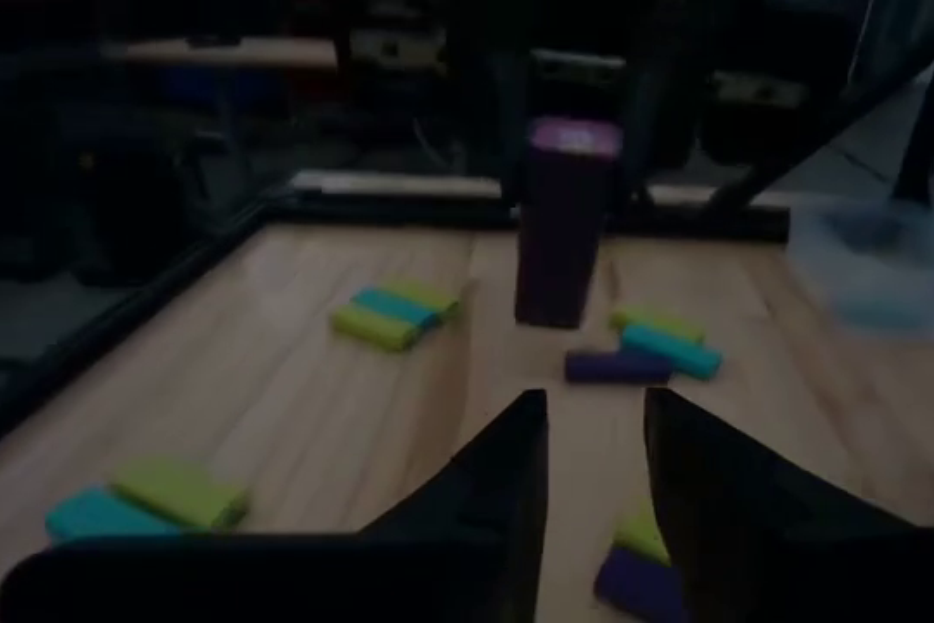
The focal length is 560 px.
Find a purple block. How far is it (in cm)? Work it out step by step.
Position in the image: (625, 366)
Opposite edges: (564, 367), (671, 367)
Span in the image = 671 − 564 = 107 px
Real span ≈ 7.7 cm
Distance from the camera = focal length × real span ÷ span in the image = 560 × 7.7 ÷ 107 = 40.3 cm
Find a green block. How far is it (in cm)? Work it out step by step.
Position in the image: (168, 485)
Opposite edges: (169, 518), (191, 465)
Span in the image = √((191 − 169)² + (518 − 465)²) = 57 px
Real span ≈ 2.9 cm
Distance from the camera = focal length × real span ÷ span in the image = 560 × 2.9 ÷ 57 = 28.5 cm
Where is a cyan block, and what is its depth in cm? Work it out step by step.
Position in the image: (694, 360)
Opposite edges: (622, 334), (716, 368)
Span in the image = √((716 − 622)² + (368 − 334)²) = 100 px
Real span ≈ 7.5 cm
Distance from the camera = focal length × real span ÷ span in the image = 560 × 7.5 ÷ 100 = 42.0 cm
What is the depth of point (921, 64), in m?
0.54
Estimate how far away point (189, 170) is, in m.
2.13
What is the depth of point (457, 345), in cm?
44.0
